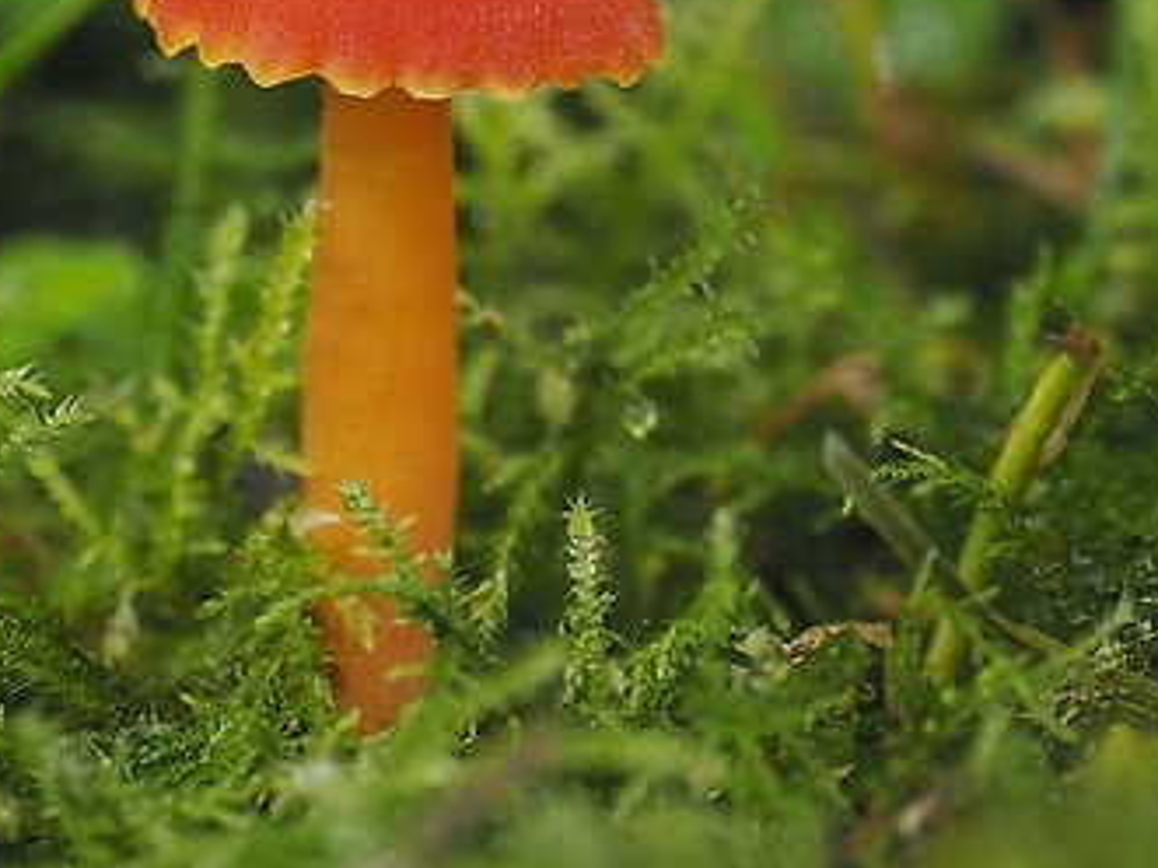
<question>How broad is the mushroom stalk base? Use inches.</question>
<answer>0.2 in</answer>
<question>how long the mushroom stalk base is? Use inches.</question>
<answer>1.0 in</answer>
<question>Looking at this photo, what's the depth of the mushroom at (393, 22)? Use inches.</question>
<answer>4.6 in</answer>
